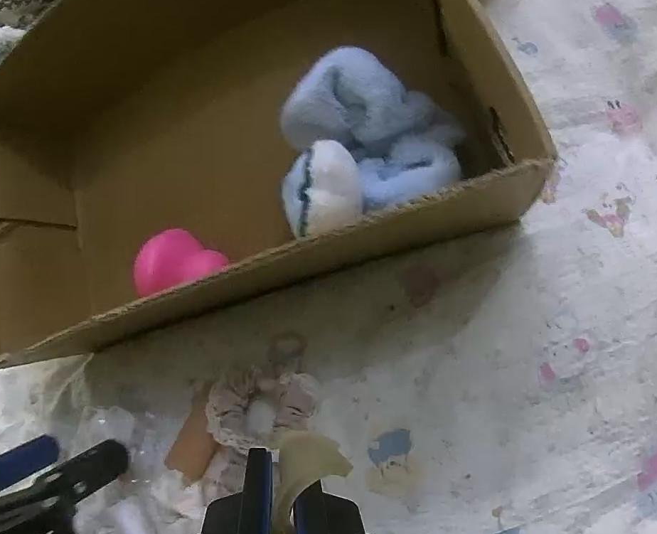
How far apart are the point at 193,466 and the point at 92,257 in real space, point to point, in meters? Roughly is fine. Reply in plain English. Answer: The distance is about 0.17 m.
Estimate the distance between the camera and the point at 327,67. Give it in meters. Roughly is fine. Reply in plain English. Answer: 0.16 m.
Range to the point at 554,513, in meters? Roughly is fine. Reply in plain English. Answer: I'd say 0.12 m.
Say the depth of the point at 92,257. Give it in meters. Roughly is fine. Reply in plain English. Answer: 0.28 m.
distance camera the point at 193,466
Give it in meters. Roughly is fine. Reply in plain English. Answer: The depth is 0.19 m.
